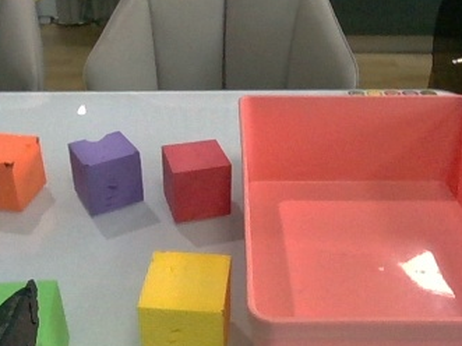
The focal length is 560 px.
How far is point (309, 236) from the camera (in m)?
0.543
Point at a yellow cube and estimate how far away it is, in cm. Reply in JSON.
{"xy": [186, 295], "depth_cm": 38.5}
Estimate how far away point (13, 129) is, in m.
0.776
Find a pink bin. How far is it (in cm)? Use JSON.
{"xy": [397, 208], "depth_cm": 58.1}
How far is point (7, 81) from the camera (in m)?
1.031
